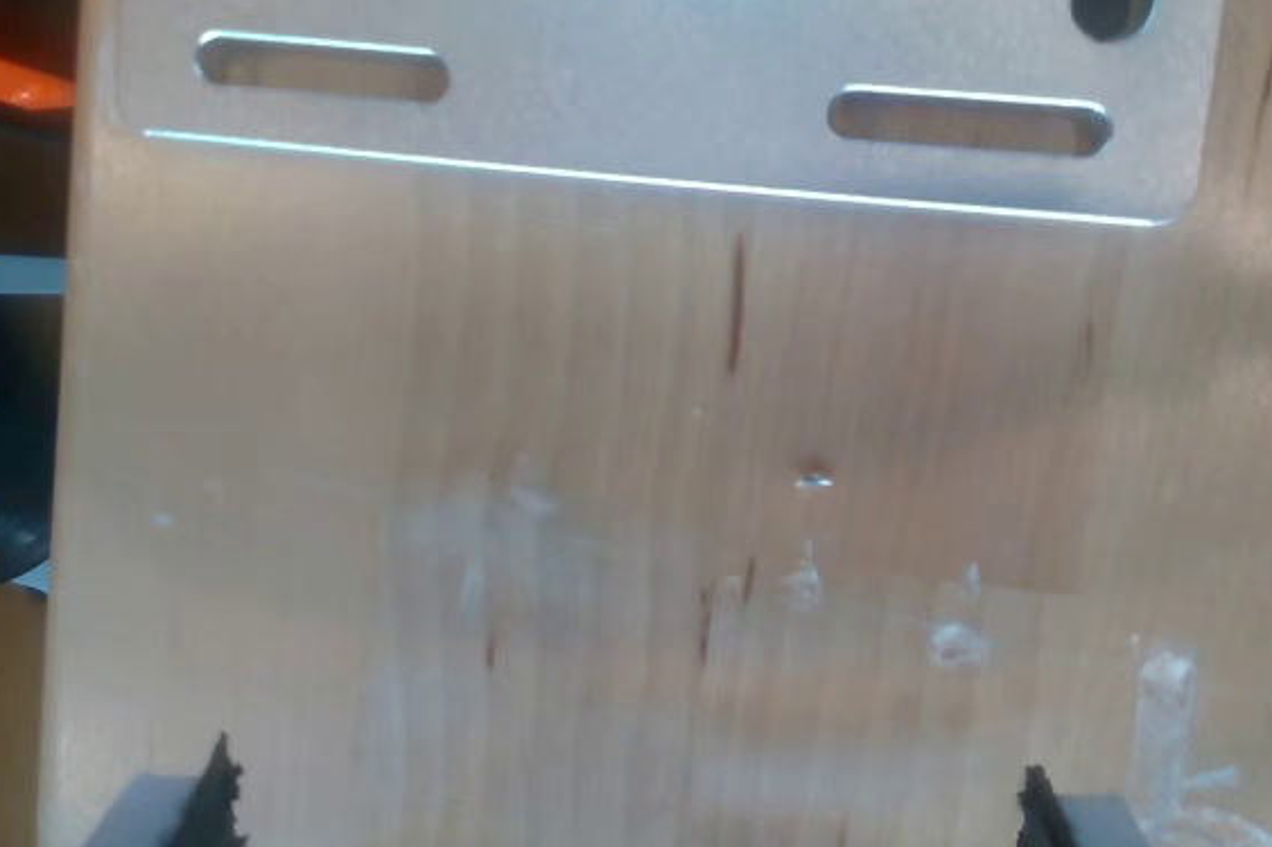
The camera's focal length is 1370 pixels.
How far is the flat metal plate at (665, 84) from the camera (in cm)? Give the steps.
Real size ~ 12.5 cm
Edge pixels: (114, 76), (1212, 76)
Apparent size = 1212 - 114 = 1098 px
Distance = focal length * real size / apparent size = 1370 * 12.5 / 1098 = 15.6 cm
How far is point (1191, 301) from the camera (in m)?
0.155
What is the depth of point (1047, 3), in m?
0.149
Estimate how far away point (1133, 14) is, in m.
0.150
